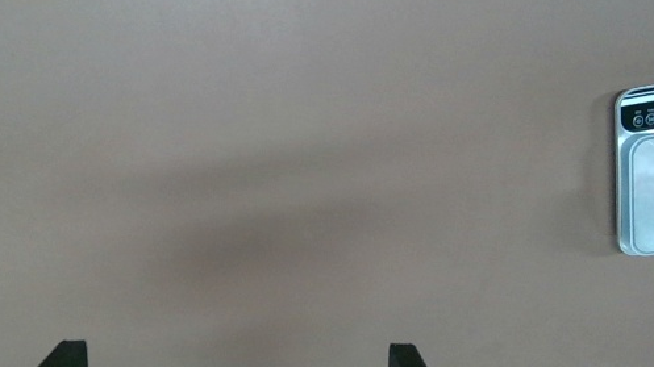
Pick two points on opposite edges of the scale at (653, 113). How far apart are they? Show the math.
Physical size ~ 19.6 cm
Edges: (652, 86), (652, 254)
Size in pixels = 254 - 86 = 168 px
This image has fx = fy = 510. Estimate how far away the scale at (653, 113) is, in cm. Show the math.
Distance from the camera = focal length * physical size / size in pixels = 510 * 19.6 / 168 = 59.5 cm
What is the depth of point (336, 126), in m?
0.579
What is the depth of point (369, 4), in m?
0.551
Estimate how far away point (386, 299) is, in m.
0.628
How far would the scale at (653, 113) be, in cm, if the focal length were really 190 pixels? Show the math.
Distance from the camera = focal length * physical size / size in pixels = 190 * 19.6 / 168 = 22.2 cm
